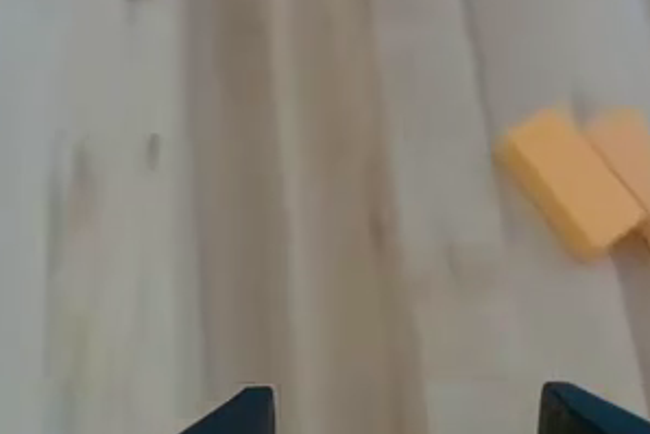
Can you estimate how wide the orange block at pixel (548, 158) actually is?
3.2 cm.
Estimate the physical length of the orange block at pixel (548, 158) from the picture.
5.9 cm.
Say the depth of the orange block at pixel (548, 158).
28.4 cm.
